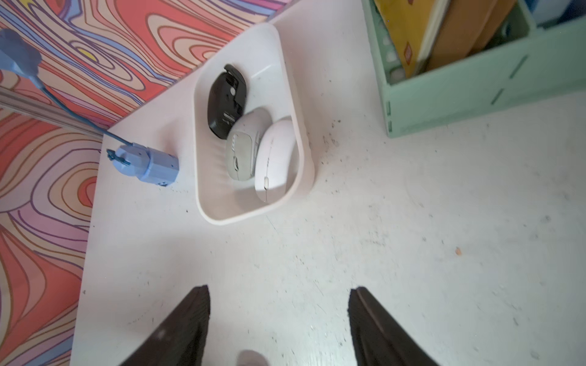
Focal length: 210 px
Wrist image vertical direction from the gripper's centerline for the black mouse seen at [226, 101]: up
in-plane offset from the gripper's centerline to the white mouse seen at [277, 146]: left: 0.010 m and up: 0.007 m
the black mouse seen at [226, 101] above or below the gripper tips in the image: above
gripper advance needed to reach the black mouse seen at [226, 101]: 0.281 m
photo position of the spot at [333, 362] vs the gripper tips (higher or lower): lower
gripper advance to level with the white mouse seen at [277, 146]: 0.198 m
